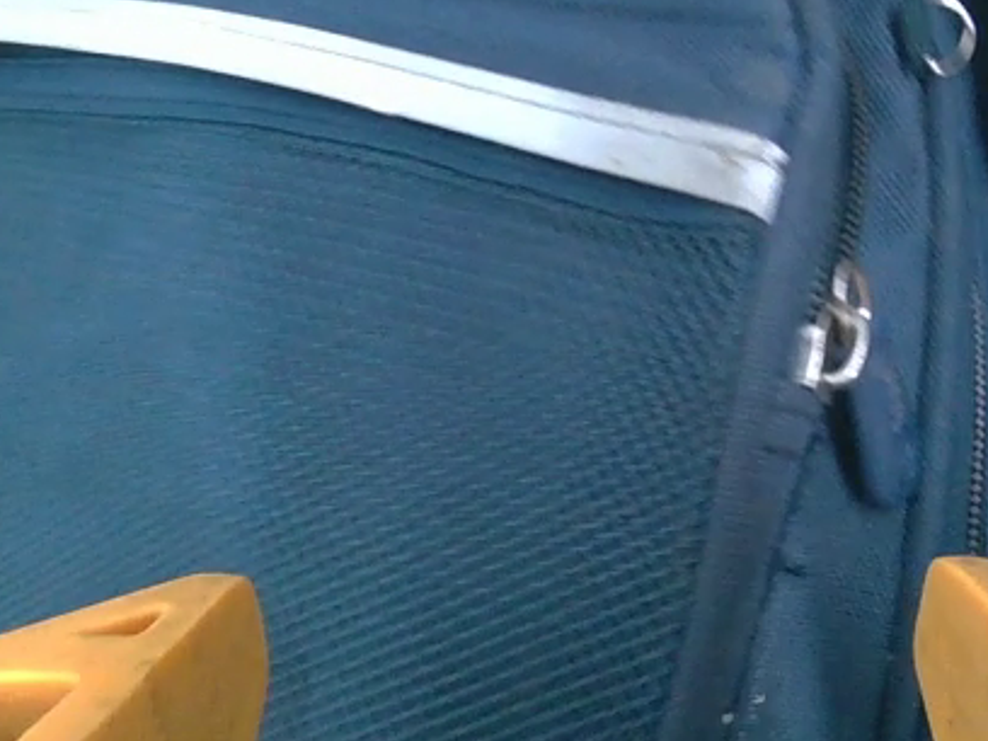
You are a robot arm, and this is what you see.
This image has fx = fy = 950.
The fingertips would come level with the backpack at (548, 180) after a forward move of 0.049 m.
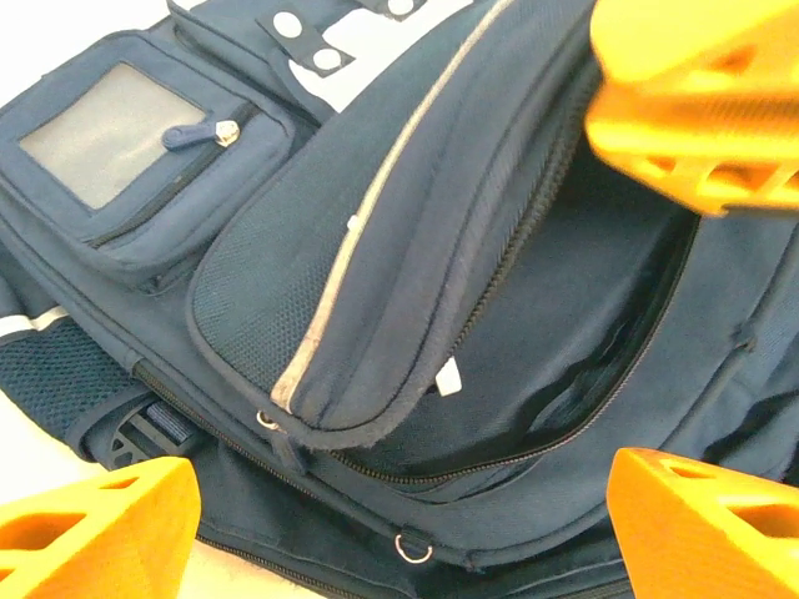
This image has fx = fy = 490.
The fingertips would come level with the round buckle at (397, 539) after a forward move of 0.050 m.
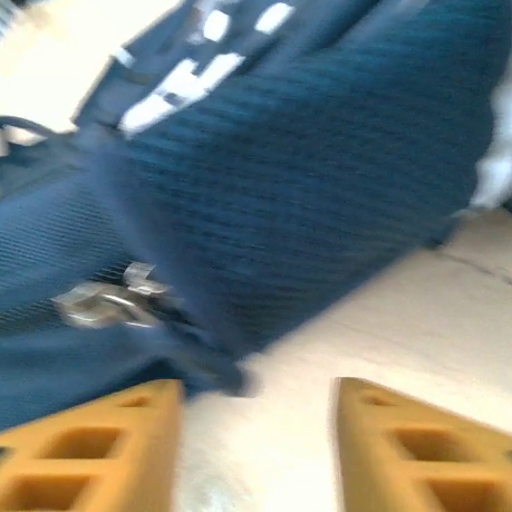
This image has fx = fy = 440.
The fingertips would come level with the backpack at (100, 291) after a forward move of 0.021 m.
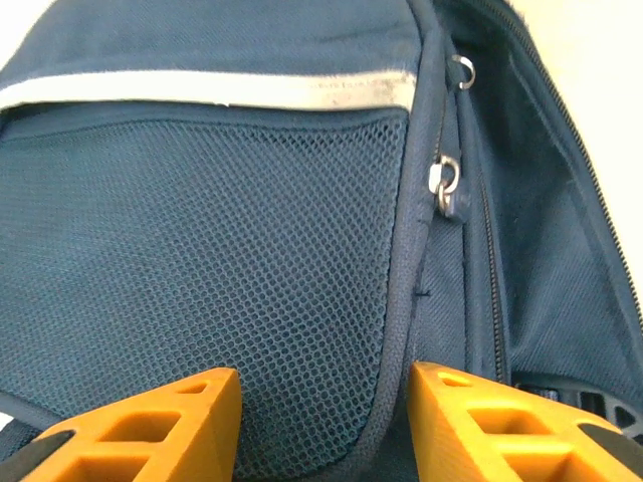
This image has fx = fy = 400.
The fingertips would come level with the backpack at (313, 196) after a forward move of 0.033 m.
